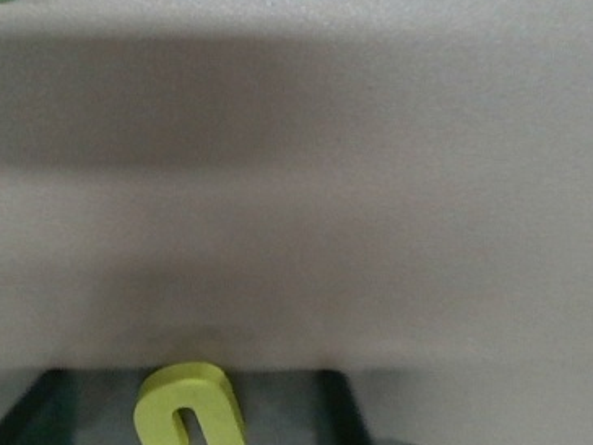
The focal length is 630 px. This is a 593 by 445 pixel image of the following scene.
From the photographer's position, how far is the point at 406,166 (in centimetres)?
14.0

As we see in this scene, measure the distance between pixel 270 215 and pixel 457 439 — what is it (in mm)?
75

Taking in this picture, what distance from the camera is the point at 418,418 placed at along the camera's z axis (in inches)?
6.32

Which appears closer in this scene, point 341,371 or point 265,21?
point 265,21

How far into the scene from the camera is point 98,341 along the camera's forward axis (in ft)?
0.477

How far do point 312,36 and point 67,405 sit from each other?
104mm

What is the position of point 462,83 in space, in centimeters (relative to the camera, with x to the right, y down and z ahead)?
(3.5, -3.0, 13.5)

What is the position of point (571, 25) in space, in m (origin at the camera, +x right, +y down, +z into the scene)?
(0.057, -0.041, 0.134)

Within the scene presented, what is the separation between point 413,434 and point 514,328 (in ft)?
0.118

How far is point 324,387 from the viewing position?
0.493 feet

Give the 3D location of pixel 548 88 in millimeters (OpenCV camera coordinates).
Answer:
(54, -29, 137)

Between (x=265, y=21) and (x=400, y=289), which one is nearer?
(x=265, y=21)

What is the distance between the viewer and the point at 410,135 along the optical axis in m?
0.138

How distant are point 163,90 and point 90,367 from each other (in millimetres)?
68

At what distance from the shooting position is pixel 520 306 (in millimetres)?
153

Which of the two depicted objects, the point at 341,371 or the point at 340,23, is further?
the point at 341,371

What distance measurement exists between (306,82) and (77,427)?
0.325 ft

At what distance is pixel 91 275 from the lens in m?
0.140

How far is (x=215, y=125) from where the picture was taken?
0.434 ft

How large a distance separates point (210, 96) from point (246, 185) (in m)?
0.021

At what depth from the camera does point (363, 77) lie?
0.132 m
